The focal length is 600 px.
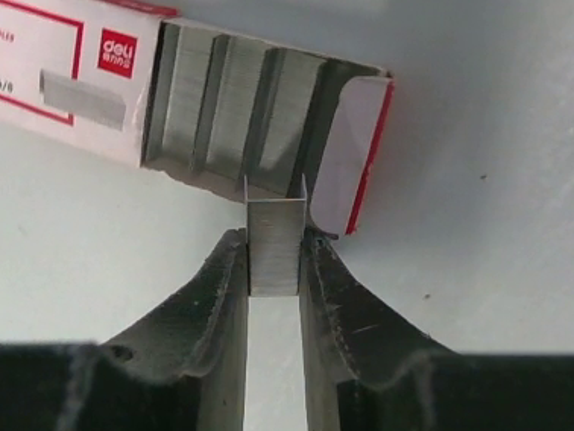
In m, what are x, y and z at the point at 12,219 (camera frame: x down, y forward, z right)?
(0.001, 0.184, -0.086)

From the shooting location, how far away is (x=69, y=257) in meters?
0.18

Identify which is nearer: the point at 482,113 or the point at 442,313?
the point at 482,113

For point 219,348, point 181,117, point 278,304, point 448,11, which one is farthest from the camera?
point 278,304

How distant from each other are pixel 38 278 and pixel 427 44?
0.14 meters

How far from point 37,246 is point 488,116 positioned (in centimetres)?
13.8

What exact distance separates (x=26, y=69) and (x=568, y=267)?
0.14 m

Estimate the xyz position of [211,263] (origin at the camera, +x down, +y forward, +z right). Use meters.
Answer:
(0.009, 0.118, -0.015)

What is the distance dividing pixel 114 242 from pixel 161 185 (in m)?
0.03

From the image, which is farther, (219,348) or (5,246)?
(5,246)

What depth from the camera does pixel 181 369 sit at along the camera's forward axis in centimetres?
6.9

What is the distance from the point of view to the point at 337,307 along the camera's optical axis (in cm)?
9.5

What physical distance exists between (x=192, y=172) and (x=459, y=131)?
6.4cm

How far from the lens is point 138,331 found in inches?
3.37

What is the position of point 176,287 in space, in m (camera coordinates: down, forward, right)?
(0.020, 0.171, -0.032)

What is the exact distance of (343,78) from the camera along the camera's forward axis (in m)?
0.13

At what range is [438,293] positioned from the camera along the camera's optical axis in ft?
0.47

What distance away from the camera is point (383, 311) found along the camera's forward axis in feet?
0.31

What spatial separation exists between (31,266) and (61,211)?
1.00 inches

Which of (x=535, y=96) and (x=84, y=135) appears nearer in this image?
(x=535, y=96)

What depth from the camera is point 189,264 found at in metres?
0.17

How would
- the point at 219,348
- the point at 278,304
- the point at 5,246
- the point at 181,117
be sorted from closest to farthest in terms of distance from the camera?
the point at 219,348, the point at 181,117, the point at 278,304, the point at 5,246

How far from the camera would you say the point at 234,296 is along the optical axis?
103mm
